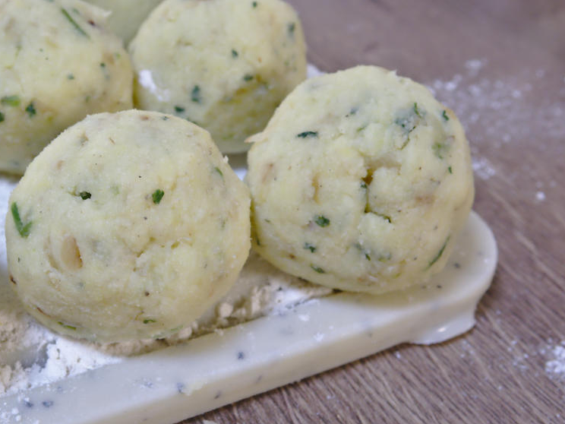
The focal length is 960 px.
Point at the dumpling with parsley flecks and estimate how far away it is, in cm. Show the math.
Pixel: (361, 182)
Endpoints: (259, 252), (456, 117)
Apparent span = √((456 − 259)² + (252 − 117)²) = 239 px
Actual span ≈ 5.7 cm
Depth = focal length × actual span ÷ apparent span = 960 × 5.7 ÷ 239 = 22.9 cm
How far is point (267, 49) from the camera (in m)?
0.259
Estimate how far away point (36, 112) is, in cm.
24.7
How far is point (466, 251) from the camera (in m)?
0.259
